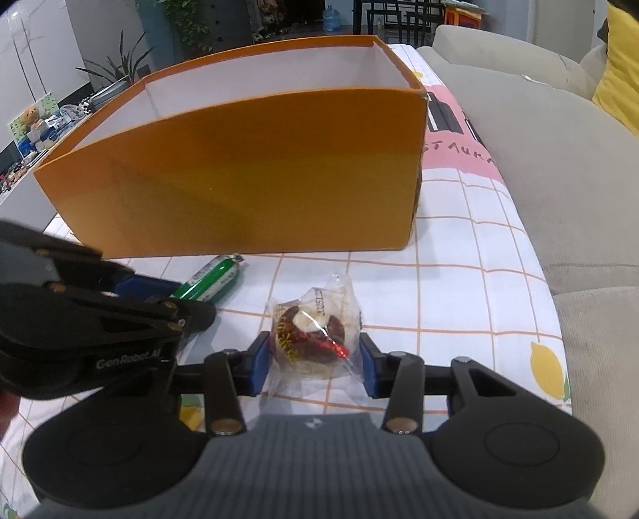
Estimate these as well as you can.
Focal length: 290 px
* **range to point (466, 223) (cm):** 21.4
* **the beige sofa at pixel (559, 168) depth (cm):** 27.2
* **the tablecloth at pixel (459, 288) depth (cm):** 18.1
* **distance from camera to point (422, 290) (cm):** 18.4
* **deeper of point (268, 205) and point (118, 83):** point (118, 83)
